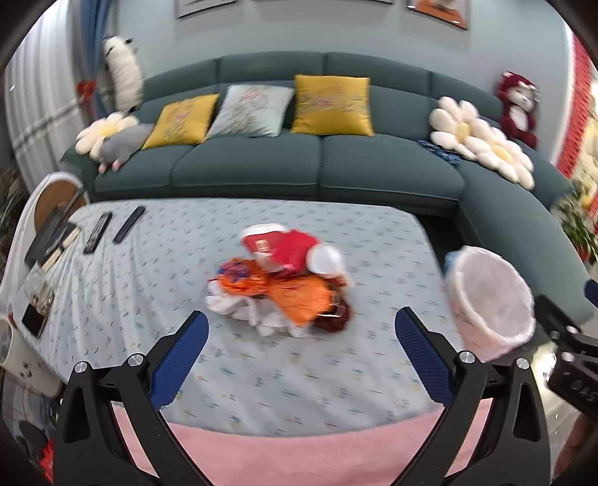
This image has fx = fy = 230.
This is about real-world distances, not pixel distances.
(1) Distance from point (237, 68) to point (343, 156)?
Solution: 100.5 centimeters
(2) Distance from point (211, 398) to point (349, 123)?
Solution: 125.6 centimeters
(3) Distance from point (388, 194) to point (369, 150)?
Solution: 23.2 centimeters
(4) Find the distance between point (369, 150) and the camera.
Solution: 97.3 centimeters
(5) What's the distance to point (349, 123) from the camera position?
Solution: 108.8 centimeters
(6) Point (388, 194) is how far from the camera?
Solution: 91.9 centimeters
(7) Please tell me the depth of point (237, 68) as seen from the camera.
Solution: 116.4 centimeters
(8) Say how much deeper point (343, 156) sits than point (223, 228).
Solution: 42.5 centimeters
